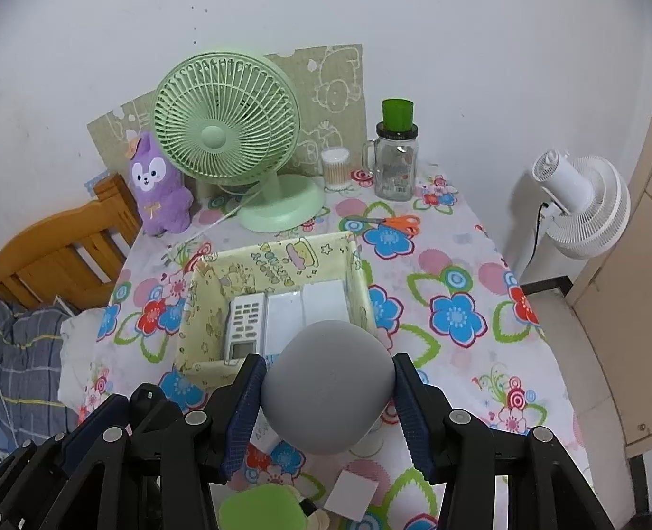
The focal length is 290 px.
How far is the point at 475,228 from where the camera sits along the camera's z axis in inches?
18.32

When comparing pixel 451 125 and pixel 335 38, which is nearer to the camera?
pixel 335 38

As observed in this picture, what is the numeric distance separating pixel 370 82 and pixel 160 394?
59.3cm

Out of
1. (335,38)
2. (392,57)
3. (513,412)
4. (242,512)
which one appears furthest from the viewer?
(392,57)

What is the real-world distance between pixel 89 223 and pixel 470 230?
0.867 m

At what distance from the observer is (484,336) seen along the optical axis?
0.330 m

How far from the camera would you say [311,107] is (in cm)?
52.4

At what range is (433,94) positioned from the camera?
1.685 ft

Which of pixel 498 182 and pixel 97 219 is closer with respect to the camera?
pixel 97 219

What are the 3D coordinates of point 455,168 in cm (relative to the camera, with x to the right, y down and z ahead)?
(32.3, -24.7, 65.5)

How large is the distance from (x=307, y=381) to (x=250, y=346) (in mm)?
249

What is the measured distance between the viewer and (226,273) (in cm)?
36.4

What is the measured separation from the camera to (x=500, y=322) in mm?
338

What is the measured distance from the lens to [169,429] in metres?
0.065

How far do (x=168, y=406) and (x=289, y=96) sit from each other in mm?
347

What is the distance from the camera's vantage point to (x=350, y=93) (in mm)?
508

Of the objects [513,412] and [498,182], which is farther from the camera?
[498,182]

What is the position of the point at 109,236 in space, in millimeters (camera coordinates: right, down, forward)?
(-594, -92, 642)

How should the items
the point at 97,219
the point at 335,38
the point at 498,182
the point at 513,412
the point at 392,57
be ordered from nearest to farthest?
the point at 513,412 < the point at 335,38 < the point at 392,57 < the point at 97,219 < the point at 498,182

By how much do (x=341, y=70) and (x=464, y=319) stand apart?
485 mm

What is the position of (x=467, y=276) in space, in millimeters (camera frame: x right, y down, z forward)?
(209, 14, 398)

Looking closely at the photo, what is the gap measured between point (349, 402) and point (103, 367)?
0.466 meters

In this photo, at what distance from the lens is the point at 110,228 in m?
0.628
